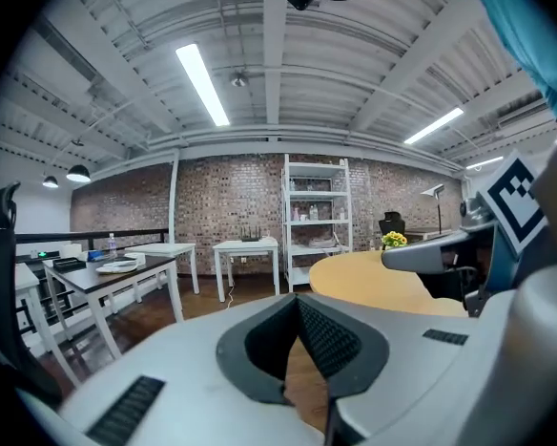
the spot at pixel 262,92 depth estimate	1.73 metres
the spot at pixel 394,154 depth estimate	2.72 metres
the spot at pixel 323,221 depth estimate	2.00 metres
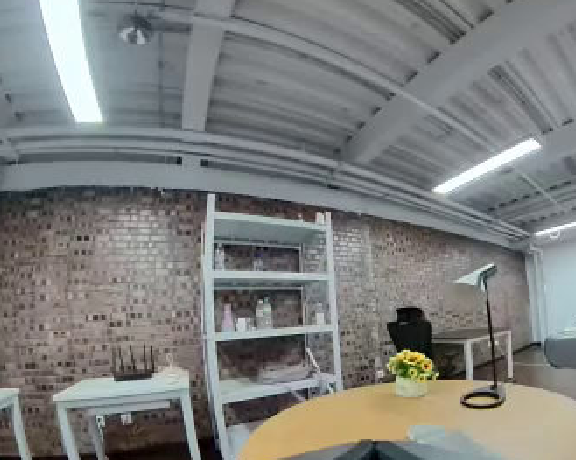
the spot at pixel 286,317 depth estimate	2.58 metres
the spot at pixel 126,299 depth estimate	2.21 metres
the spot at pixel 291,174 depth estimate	2.83 metres
